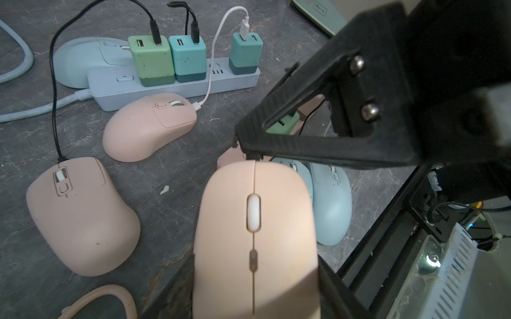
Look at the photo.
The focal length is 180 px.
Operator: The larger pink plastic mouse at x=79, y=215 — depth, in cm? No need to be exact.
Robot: The camera sees the larger pink plastic mouse at x=79, y=215 at a depth of 15 cm.
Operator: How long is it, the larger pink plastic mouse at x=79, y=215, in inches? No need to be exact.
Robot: Judging from the image, the larger pink plastic mouse at x=79, y=215 is about 4 in long.
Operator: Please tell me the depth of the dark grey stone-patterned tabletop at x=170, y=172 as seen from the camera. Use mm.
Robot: The estimated depth of the dark grey stone-patterned tabletop at x=170, y=172 from the camera is 217 mm.
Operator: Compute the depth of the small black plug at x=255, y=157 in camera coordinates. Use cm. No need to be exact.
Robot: In camera coordinates, the small black plug at x=255, y=157 has a depth of 10 cm.
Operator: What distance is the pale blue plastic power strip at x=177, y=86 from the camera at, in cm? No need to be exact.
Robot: From where the picture was taken, the pale blue plastic power strip at x=177, y=86 is about 24 cm away.
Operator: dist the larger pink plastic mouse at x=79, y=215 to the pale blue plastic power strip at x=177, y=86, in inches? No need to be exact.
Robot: Straight-line distance, the larger pink plastic mouse at x=79, y=215 to the pale blue plastic power strip at x=177, y=86: 7 in.
